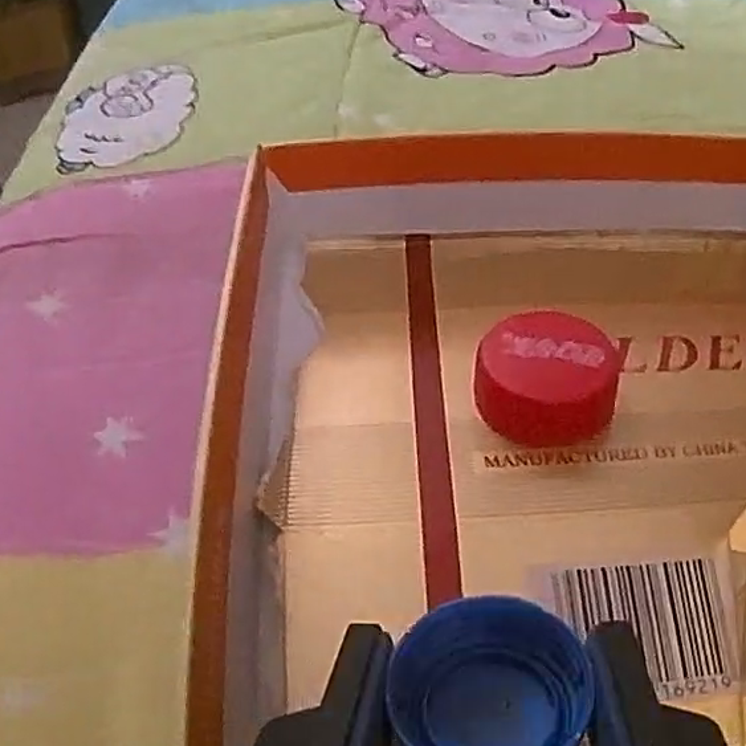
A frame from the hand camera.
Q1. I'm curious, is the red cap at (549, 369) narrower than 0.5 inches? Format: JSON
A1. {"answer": false}

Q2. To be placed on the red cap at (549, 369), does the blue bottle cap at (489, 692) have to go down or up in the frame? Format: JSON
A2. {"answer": "up"}

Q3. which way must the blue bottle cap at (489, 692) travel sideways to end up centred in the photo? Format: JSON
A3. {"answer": "left"}

